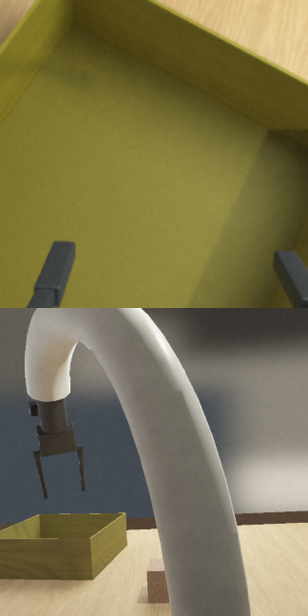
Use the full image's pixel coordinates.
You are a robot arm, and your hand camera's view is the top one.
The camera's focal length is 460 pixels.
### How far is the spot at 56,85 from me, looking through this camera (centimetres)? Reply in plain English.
Looking through the camera, the spot at 56,85 is about 32.8 cm away.

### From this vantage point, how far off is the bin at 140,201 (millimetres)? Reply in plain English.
The z-distance from the camera to the bin at 140,201 is 315 mm.

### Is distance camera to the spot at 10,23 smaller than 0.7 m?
Yep

